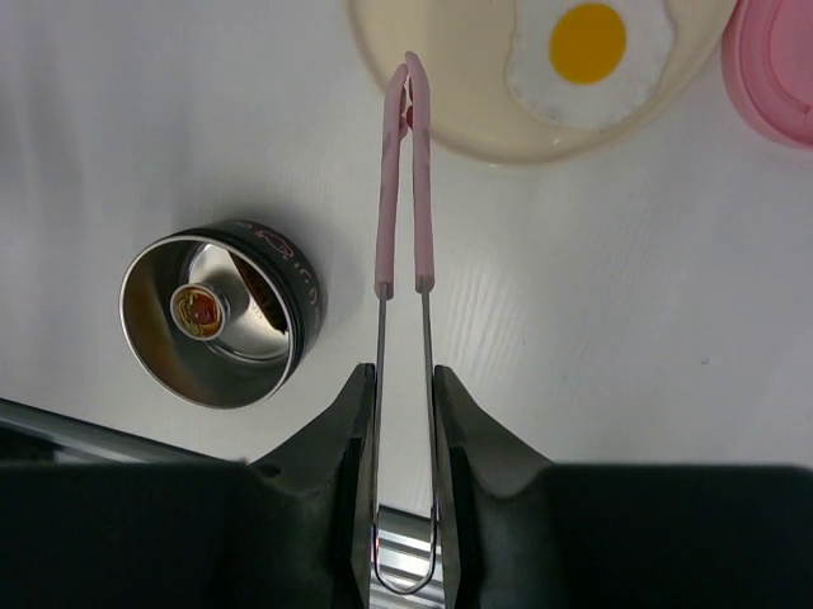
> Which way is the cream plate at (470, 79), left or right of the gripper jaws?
right
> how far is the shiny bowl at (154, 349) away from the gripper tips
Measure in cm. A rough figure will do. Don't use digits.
twenty-six centimetres
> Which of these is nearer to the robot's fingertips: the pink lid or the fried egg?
the fried egg
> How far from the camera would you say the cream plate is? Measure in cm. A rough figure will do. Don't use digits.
twenty-nine centimetres
